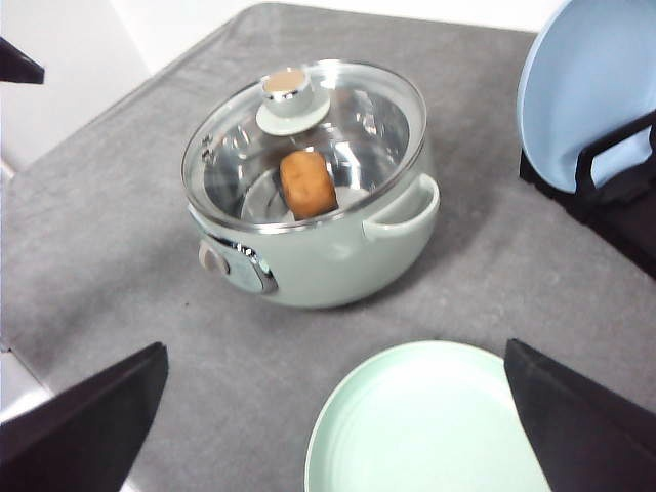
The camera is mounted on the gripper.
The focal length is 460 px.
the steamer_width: 221 millimetres.
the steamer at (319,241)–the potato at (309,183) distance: 101 millimetres.
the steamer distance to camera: 379 millimetres.
